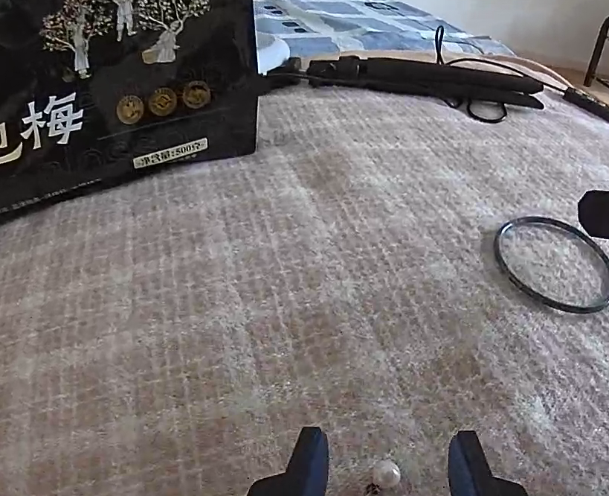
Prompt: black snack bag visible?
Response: yes

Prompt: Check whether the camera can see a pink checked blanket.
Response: yes

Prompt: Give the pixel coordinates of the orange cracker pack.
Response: This photo doesn't show any orange cracker pack.

